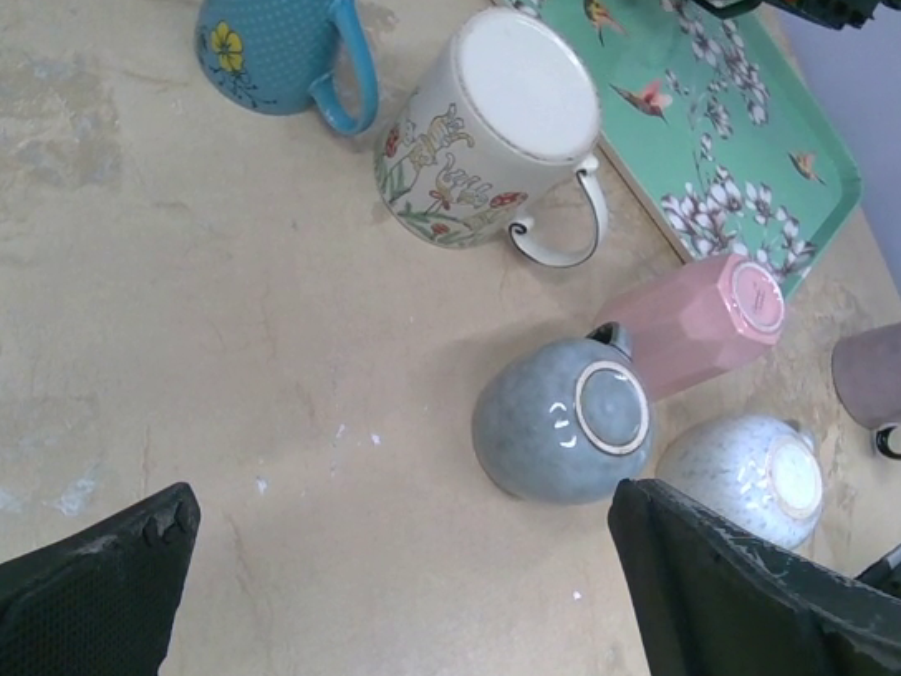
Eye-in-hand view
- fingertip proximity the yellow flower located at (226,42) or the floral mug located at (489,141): the floral mug
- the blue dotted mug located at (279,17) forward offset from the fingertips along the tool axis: 12.2 inches
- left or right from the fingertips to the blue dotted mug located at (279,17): left
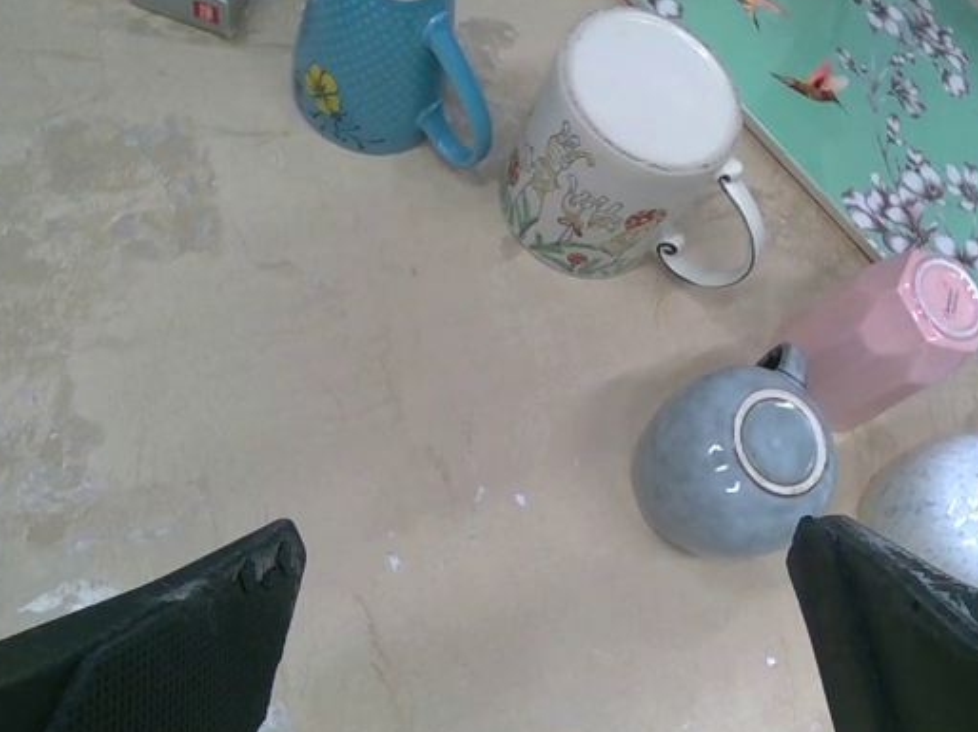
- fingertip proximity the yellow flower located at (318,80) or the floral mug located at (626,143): the floral mug
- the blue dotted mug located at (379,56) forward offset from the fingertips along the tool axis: 12.2 inches
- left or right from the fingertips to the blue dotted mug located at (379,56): left
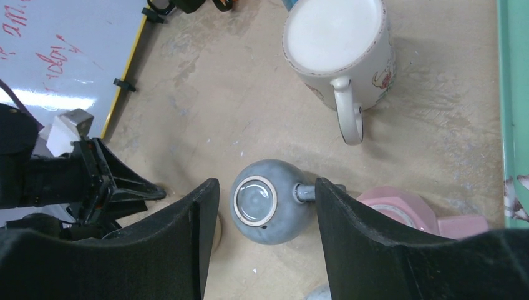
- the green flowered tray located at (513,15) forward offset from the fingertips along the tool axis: 7.8 inches
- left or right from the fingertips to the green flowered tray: right
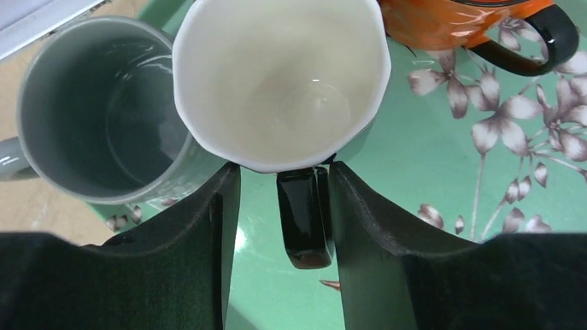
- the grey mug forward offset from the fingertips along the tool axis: 2.6 inches
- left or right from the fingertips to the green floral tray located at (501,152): right
